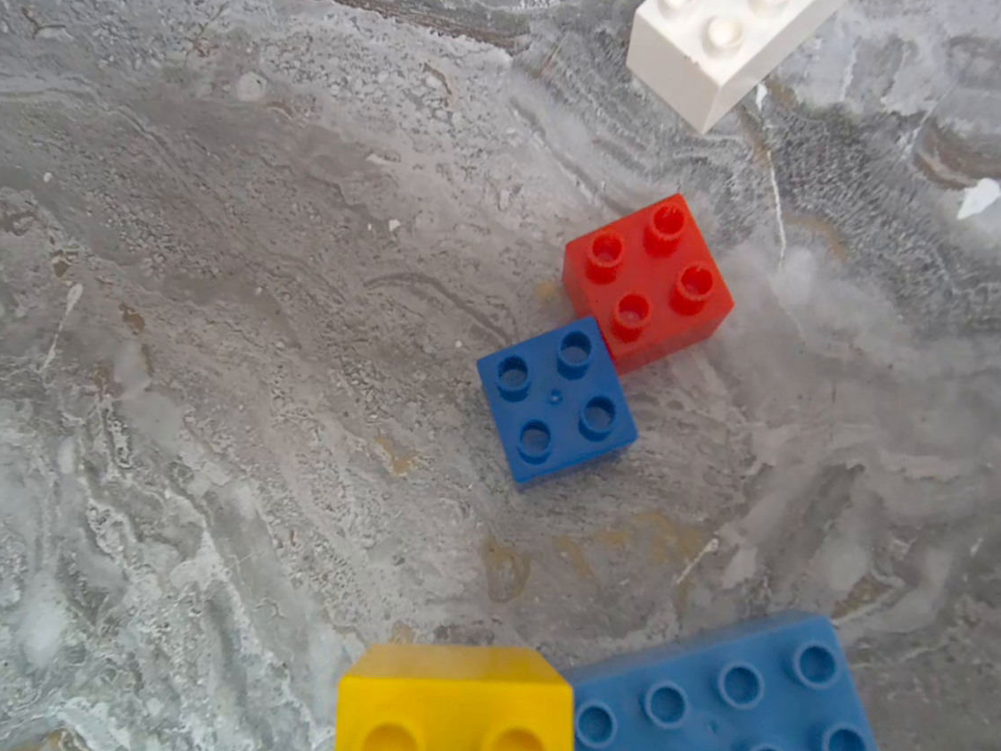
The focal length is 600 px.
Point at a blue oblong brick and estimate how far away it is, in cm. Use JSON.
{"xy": [726, 724], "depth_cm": 13.4}
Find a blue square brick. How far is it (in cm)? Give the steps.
Pixel: (558, 398)
Edge pixels: (534, 337), (579, 465)
Span in pixels = √((579 − 534)² + (465 − 337)²) = 136 px
Real span ≈ 3.2 cm
Depth = focal length × real span ÷ span in pixels = 600 × 3.2 ÷ 136 = 14.1 cm
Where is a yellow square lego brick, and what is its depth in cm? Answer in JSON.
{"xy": [450, 738], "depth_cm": 7.8}
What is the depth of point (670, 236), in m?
0.146
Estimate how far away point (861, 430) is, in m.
0.154
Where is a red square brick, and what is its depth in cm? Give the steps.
Pixel: (652, 278)
Edge pixels: (582, 317), (711, 255)
Span in pixels = √((711 − 582)² + (317 − 255)²) = 143 px
Real span ≈ 3.5 cm
Depth = focal length × real span ÷ span in pixels = 600 × 3.5 ÷ 143 = 14.7 cm
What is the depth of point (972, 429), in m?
0.150
